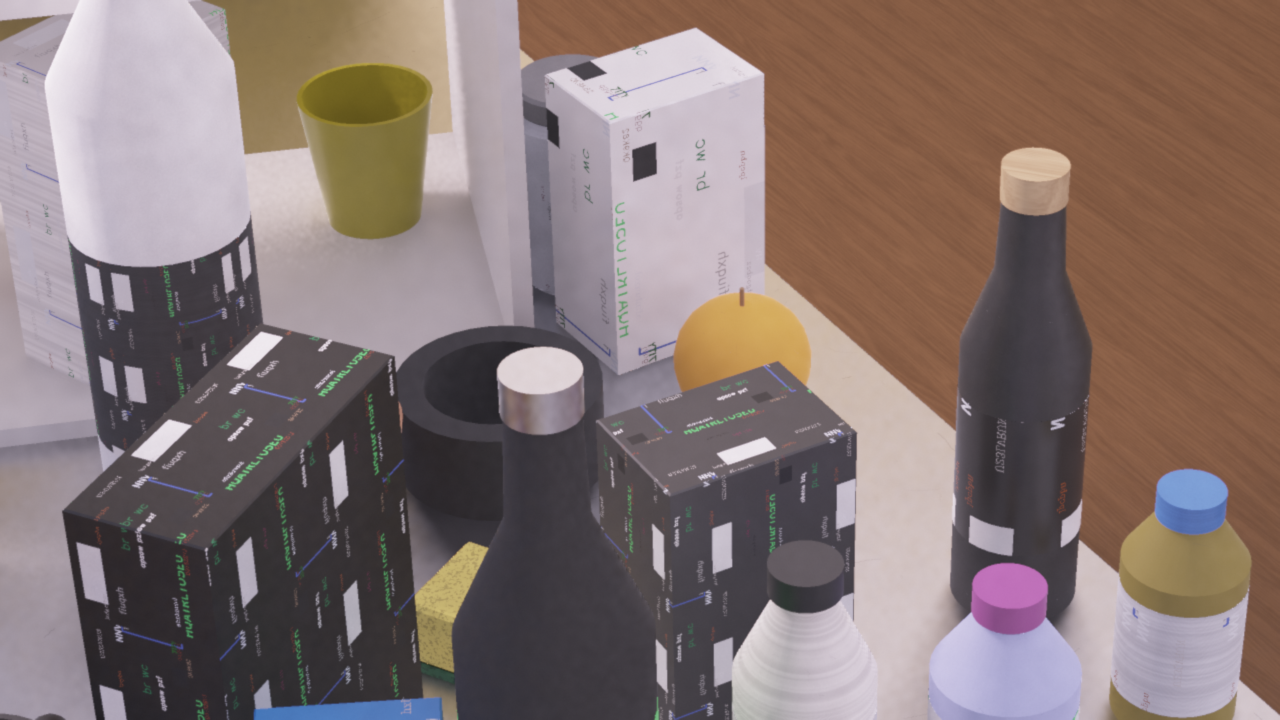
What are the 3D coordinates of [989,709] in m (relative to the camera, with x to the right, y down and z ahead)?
(0.140, 0.140, 1.181)

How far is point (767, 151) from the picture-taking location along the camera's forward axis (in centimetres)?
302.6

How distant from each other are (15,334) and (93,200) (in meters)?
0.259

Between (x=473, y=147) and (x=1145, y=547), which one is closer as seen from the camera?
(x=1145, y=547)

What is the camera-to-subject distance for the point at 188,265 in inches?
54.43

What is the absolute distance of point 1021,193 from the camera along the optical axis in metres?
1.277

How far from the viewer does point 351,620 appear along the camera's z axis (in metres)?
1.208

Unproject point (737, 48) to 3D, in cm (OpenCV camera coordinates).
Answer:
(10.7, -34.1, 322.1)

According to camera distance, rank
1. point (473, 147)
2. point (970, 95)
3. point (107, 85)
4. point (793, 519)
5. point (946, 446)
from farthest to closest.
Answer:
point (970, 95) > point (473, 147) > point (946, 446) > point (107, 85) > point (793, 519)

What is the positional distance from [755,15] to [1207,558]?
2.079 meters

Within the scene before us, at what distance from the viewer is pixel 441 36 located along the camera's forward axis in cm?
191.3

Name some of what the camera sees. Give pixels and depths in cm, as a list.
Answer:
- bottle (1180, 607): 127.0 cm

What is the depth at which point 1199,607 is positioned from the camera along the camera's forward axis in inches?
49.97

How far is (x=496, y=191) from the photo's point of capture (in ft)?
5.094

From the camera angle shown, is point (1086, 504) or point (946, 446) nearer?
point (946, 446)

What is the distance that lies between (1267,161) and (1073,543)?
1688mm

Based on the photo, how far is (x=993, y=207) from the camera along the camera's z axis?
9.576 ft

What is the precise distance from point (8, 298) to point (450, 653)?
424 millimetres
